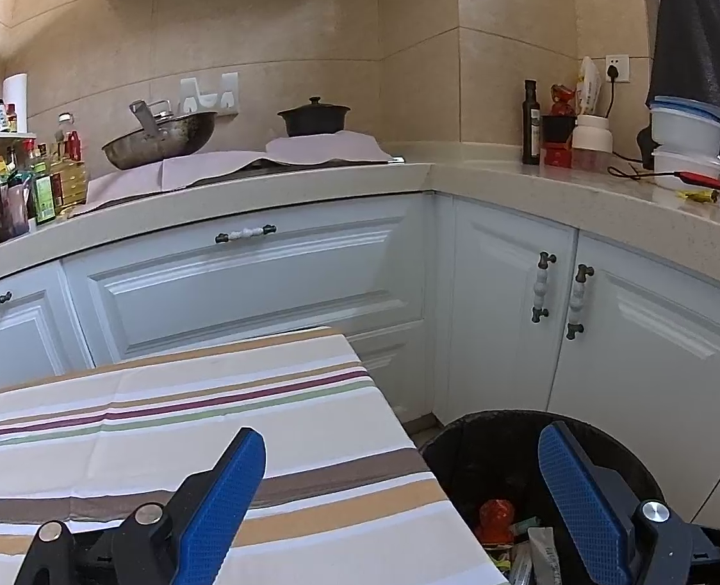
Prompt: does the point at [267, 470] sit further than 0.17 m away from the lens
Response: Yep.

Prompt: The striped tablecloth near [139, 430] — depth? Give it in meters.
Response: Maybe 0.326 m.

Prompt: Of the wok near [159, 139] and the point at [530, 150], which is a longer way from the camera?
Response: My answer is the point at [530, 150].

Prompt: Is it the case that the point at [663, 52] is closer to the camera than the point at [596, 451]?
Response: Nope.

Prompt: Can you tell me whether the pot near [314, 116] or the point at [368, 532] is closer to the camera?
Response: the point at [368, 532]

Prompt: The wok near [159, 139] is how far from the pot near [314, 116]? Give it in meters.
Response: Estimated: 0.398 m.

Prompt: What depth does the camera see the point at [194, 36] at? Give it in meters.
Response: Its depth is about 0.990 m.

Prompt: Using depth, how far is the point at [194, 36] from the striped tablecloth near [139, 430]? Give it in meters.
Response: Estimated: 1.216 m.

